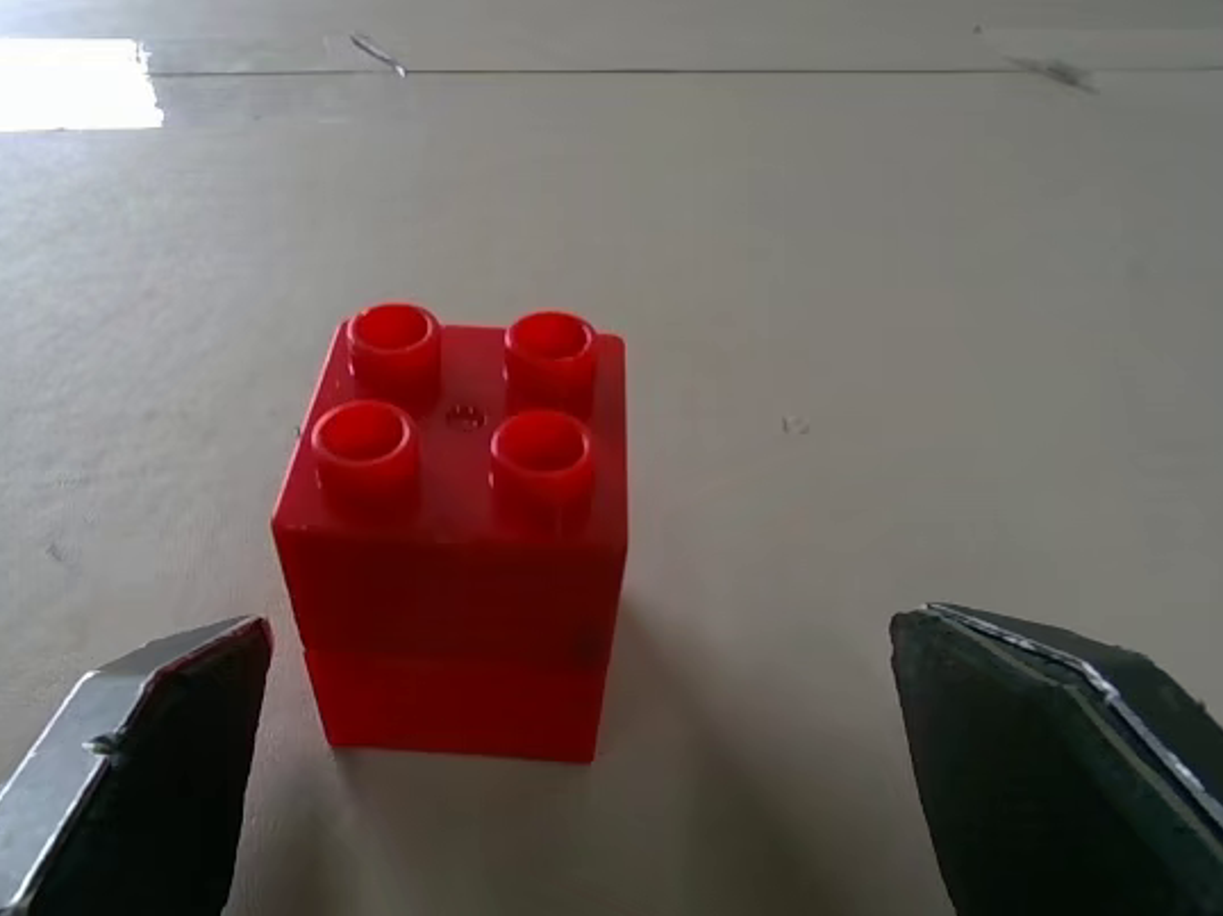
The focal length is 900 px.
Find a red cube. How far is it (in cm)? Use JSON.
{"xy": [455, 530], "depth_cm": 8.5}
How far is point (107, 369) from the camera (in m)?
0.157
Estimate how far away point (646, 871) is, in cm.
9.9
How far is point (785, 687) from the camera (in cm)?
11.3
